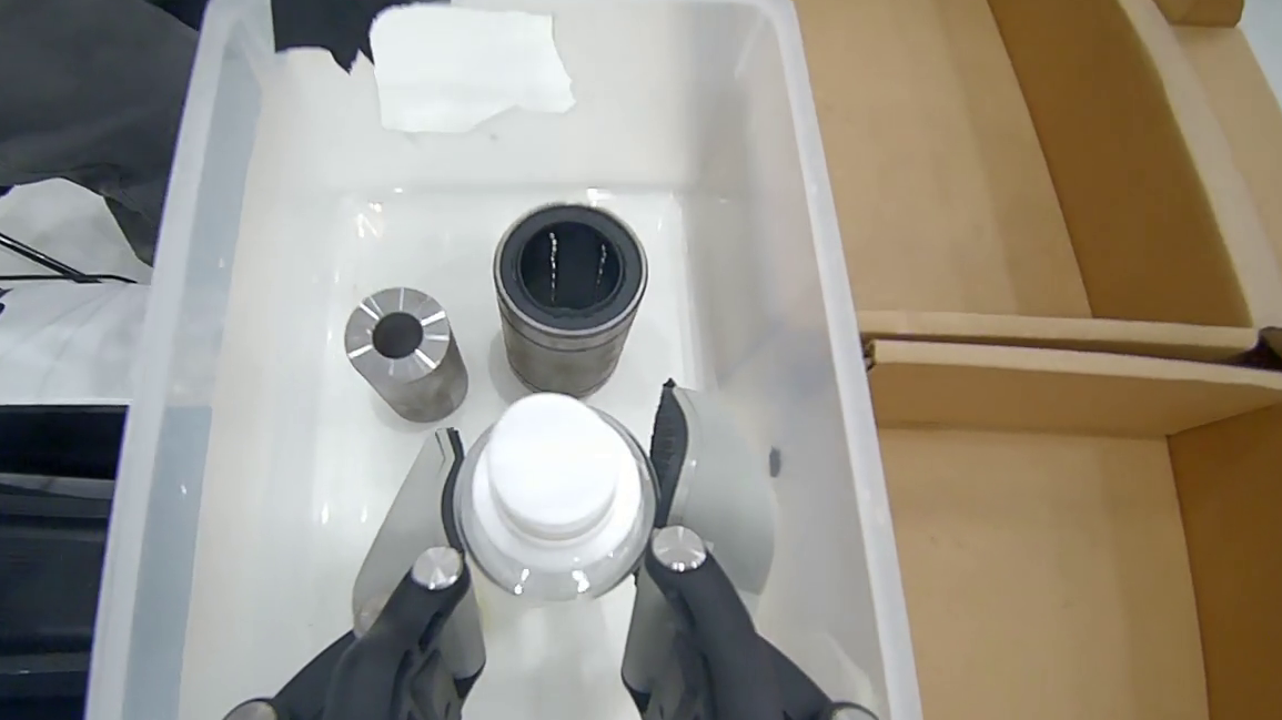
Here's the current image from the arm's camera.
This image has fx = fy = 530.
Guess the length of the white label located at <474, 75>.
=> 3 inches.
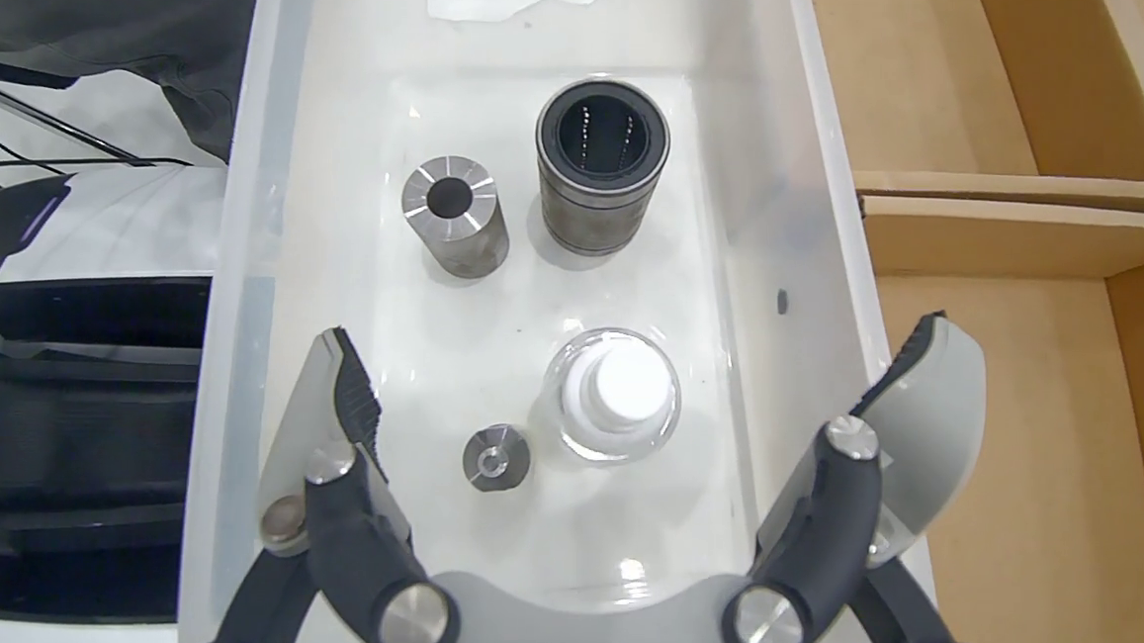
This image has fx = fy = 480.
Guess the length of the matte grey metal sleeve located at <453, 221>.
=> 2 inches.
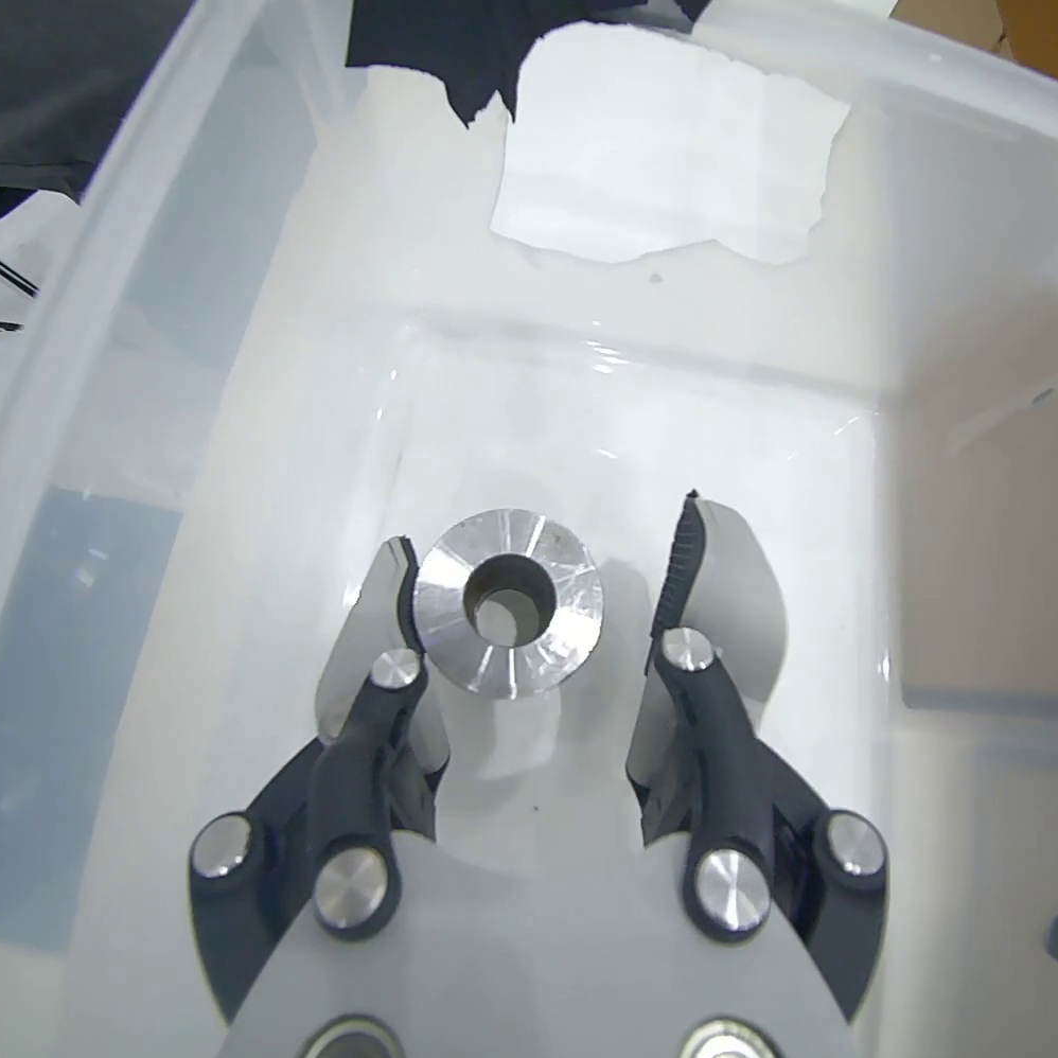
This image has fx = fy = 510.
Guess the length of the torn white label located at <662, 148>.
=> 3 inches.
